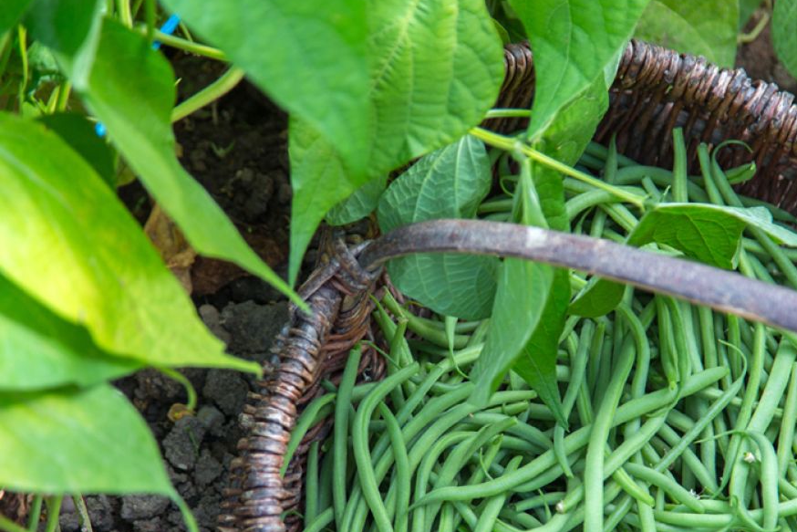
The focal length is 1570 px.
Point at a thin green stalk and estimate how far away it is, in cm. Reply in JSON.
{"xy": [553, 163], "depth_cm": 74.8}
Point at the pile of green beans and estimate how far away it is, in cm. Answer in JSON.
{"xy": [600, 518], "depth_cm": 81.2}
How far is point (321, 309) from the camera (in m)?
0.797
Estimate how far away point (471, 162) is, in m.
0.806
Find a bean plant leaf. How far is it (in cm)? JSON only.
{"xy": [151, 144], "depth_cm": 62.3}
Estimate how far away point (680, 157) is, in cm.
91.6
